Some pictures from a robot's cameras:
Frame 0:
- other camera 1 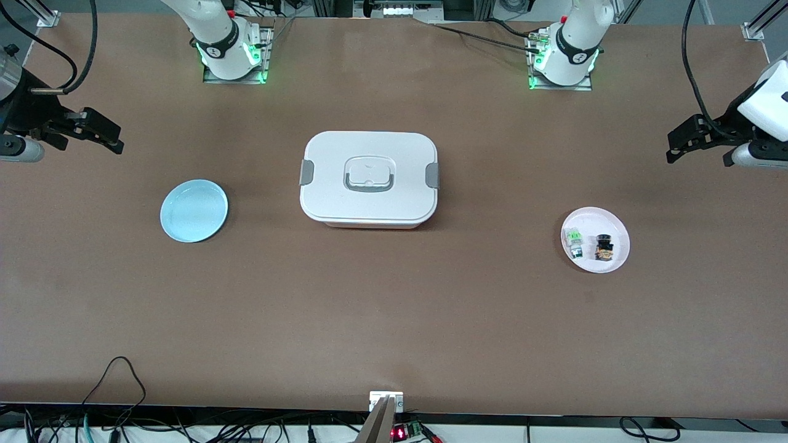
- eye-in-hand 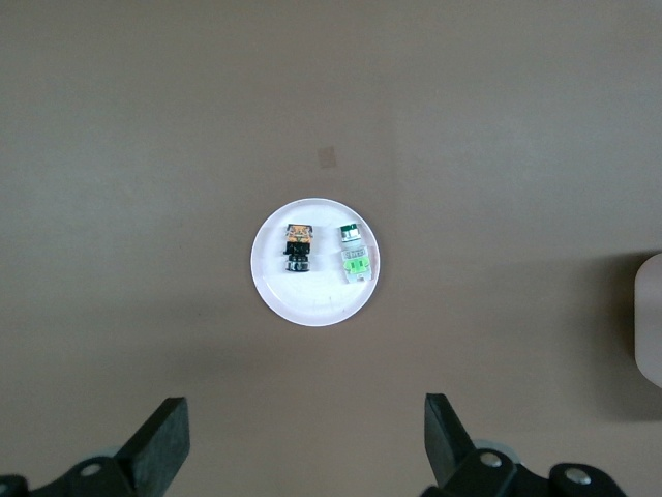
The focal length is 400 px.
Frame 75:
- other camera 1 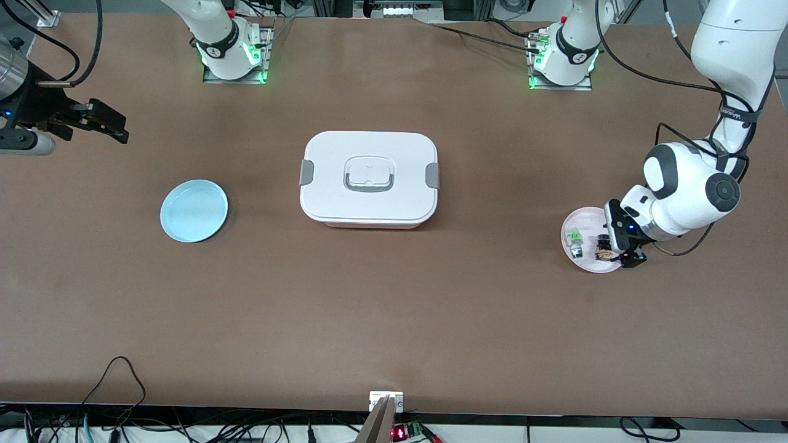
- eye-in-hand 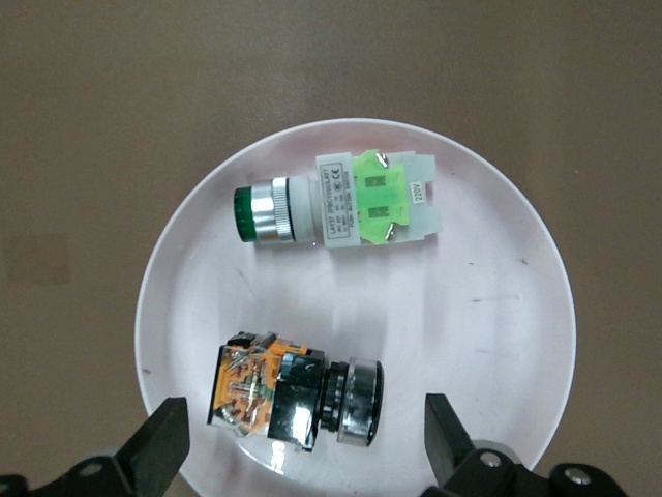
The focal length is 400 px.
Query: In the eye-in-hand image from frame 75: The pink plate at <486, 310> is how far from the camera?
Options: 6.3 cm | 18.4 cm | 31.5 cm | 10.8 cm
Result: 18.4 cm
